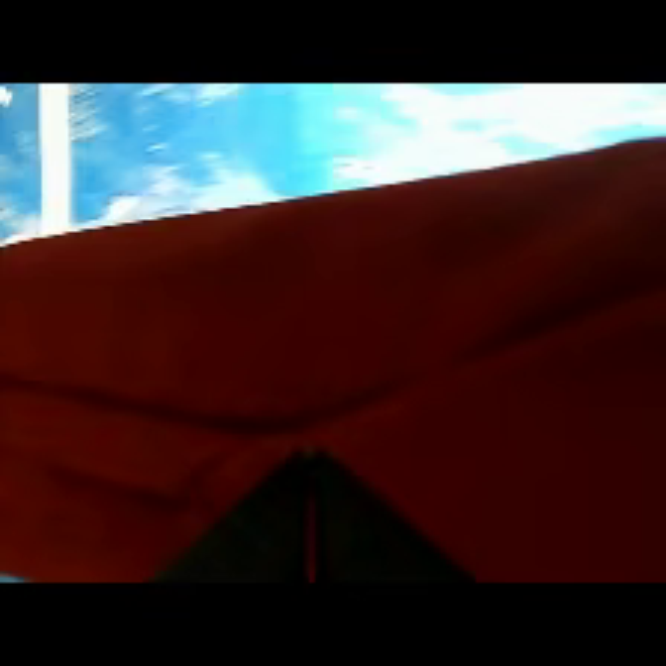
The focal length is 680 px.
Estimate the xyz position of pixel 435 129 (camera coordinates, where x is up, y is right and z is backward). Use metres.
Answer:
(0.113, 0.068, -0.318)

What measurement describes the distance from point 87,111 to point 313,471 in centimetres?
35.9

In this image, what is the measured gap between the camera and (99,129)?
0.421m

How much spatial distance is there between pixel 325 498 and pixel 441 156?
23.4cm

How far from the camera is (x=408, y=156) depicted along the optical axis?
325mm

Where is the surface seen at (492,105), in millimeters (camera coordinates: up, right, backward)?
(118, 90, -305)

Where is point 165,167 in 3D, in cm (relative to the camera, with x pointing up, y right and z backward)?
(11.8, -7.2, -39.7)

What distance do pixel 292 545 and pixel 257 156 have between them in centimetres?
28.2

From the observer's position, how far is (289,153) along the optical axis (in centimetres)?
35.7

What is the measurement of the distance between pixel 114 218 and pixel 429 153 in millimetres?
198

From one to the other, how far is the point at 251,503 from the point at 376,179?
242mm

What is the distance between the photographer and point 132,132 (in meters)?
0.408

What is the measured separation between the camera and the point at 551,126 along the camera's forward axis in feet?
0.965

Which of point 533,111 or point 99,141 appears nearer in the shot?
point 533,111

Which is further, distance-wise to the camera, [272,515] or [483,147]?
[483,147]

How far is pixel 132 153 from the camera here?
40.8cm

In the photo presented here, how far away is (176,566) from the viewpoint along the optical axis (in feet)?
0.355

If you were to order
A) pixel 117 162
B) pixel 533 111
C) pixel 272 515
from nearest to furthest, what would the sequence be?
pixel 272 515
pixel 533 111
pixel 117 162

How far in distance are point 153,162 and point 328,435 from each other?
22.0cm

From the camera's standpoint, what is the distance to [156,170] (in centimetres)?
40.0

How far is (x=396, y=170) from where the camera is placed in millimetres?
329

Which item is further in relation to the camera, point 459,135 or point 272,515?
point 459,135

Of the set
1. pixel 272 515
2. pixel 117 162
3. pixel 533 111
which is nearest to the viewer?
pixel 272 515
